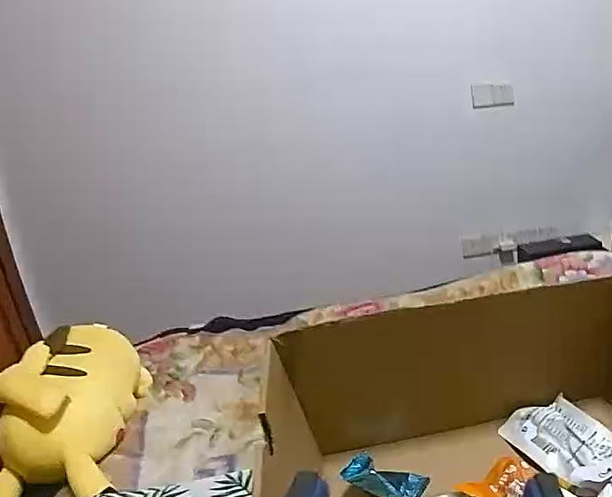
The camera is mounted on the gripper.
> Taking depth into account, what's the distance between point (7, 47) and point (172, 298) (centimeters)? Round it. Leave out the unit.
124
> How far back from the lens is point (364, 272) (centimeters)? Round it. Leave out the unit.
215
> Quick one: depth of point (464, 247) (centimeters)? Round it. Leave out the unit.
214
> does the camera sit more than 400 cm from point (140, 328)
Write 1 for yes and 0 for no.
0
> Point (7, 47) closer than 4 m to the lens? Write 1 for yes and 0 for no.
1
